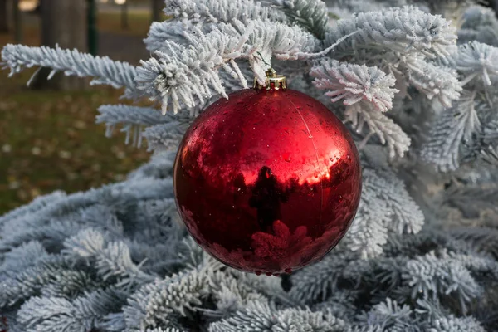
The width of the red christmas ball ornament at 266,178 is 5.9 inches.
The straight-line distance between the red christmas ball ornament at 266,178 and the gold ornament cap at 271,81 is 3.6 inches.
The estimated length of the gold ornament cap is 1.1 inches.
